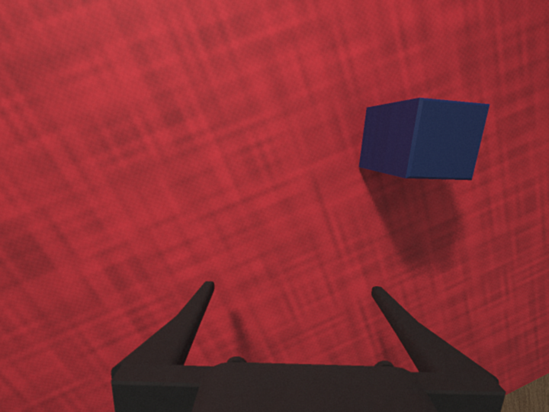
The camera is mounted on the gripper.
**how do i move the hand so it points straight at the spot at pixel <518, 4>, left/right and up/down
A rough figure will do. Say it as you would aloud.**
Right: one hundred five millimetres, then up: one hundred twenty-three millimetres

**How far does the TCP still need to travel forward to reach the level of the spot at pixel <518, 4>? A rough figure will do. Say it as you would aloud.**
Thirty-nine millimetres

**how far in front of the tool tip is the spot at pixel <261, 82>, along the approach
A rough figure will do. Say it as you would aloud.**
Eighteen millimetres

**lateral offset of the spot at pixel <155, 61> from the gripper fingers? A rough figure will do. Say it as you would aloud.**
Left: fifty-four millimetres

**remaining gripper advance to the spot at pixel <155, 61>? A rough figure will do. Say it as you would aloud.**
Ten millimetres

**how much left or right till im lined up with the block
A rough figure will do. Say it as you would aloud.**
Right: forty-three millimetres

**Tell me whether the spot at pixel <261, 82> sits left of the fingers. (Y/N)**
Y

